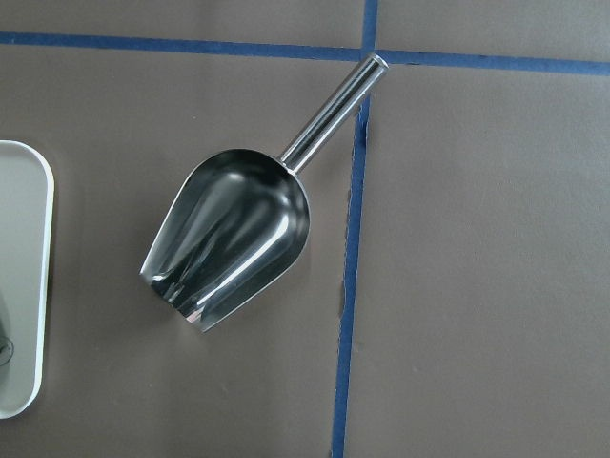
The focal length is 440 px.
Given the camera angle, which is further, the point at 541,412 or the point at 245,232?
the point at 541,412

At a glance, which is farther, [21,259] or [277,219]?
[21,259]

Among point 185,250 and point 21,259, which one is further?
point 21,259

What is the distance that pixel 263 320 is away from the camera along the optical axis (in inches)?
14.40

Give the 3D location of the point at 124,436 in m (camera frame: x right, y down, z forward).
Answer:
(-0.154, 0.178, 0.373)

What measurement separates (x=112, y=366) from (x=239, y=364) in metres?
0.108

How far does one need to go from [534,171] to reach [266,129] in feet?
0.719

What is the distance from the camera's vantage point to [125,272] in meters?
0.370

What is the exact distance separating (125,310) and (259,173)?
168mm

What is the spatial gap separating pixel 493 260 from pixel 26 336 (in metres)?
0.393

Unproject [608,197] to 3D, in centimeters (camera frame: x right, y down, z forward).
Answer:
(24.3, -2.4, 35.2)

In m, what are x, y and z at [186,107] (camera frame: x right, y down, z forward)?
(-0.099, -0.099, 0.364)

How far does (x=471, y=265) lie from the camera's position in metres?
0.357

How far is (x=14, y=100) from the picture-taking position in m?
0.370

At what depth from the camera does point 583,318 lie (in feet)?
1.164

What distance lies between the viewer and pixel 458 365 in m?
0.360

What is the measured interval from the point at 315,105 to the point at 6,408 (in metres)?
0.366

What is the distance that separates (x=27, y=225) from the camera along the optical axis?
366 millimetres

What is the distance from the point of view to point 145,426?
1.221 ft

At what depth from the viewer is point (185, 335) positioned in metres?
0.369

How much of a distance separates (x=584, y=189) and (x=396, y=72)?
17.8 cm
